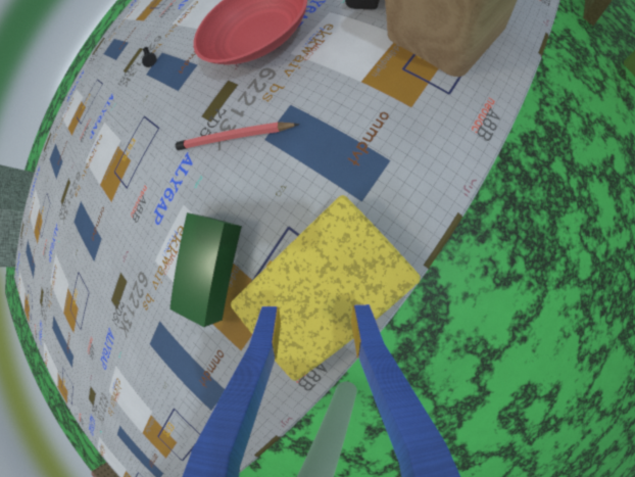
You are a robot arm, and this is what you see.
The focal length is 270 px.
The distance from the block at (203, 269) to the bowl at (248, 26) is 23 cm.
Relative to the camera, the bolt at (148, 58) is deeper than the pencil at (234, 134) by 4 cm.
The estimated depth of the block at (203, 269) from the camera is 17 cm.
From where the picture was taken, the sponge at (326, 285) is about 15 cm away.
The depth of the spot at (195, 279) is 18 cm.
